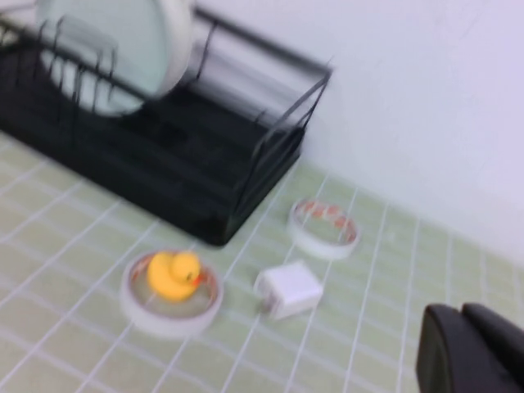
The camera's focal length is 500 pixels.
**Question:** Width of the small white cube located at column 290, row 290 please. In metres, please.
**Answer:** 0.056 metres

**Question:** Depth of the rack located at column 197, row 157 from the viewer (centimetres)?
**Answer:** 56.8 centimetres

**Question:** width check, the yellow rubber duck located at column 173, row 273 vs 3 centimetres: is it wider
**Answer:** yes

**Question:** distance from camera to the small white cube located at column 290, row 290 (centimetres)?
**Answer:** 44.8 centimetres

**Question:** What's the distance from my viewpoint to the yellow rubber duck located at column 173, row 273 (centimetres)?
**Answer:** 41.3 centimetres

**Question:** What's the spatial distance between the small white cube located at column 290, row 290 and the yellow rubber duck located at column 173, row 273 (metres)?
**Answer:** 0.107 metres

